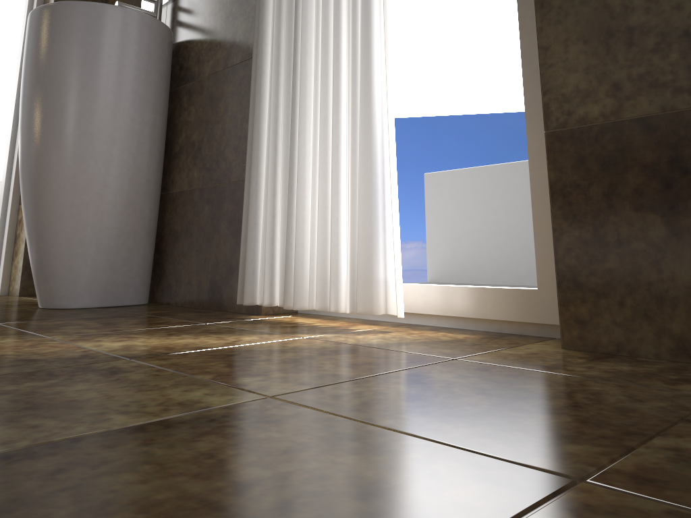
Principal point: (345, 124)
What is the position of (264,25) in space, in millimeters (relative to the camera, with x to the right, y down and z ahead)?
(-222, -274, 1605)

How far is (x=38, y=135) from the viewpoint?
5.57ft

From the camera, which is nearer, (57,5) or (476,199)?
(57,5)

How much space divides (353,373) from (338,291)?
513mm

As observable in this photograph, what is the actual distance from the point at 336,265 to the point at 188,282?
2.28 feet

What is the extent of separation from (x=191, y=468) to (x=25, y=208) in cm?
155

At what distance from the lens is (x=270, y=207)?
1.43m

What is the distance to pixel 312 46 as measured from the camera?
1.47m

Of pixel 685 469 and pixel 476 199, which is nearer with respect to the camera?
pixel 685 469

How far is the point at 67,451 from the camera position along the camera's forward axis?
0.44 meters

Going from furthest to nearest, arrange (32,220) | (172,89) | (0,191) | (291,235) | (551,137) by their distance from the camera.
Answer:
1. (0,191)
2. (172,89)
3. (32,220)
4. (291,235)
5. (551,137)

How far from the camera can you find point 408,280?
15.1 m

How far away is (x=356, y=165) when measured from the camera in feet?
4.17

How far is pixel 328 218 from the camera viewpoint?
1.30 meters

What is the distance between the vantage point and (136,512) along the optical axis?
13.1 inches

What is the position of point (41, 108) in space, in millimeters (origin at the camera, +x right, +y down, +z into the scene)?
(-889, -47, 1706)

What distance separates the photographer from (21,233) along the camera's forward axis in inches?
91.6

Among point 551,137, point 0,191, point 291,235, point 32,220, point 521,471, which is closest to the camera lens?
point 521,471

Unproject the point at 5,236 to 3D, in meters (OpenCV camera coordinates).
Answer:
(-1.39, 0.45, 2.38)

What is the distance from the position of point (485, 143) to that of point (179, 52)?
14174 millimetres

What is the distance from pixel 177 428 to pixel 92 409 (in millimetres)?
121

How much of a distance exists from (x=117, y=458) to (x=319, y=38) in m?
1.13

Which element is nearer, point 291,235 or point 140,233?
point 291,235
